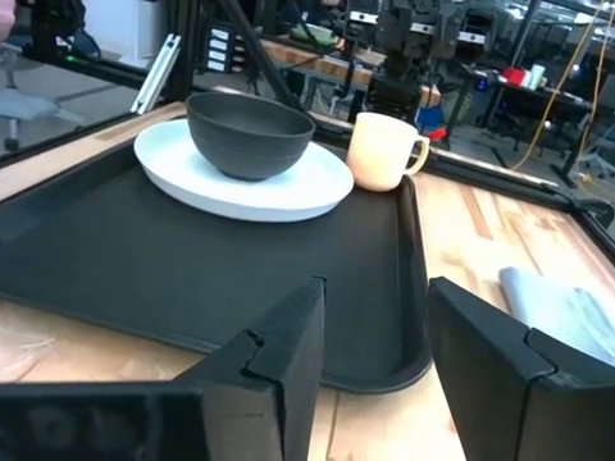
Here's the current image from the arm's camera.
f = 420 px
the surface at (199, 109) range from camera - 49.4 centimetres
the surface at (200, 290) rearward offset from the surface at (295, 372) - 26.4 centimetres
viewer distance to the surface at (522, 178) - 74.4 centimetres
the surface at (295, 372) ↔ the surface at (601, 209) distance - 78.6 centimetres
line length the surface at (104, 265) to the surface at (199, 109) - 23.4 centimetres
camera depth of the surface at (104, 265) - 33.3 centimetres
